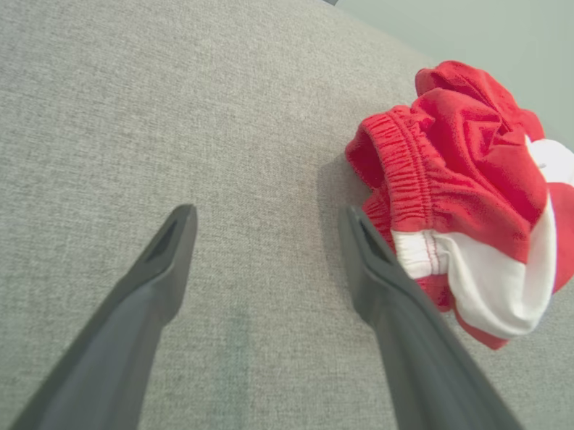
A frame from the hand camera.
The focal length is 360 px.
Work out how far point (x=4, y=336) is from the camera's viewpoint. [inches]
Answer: 4.0 inches
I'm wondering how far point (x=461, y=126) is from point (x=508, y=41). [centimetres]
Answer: 82.6 centimetres
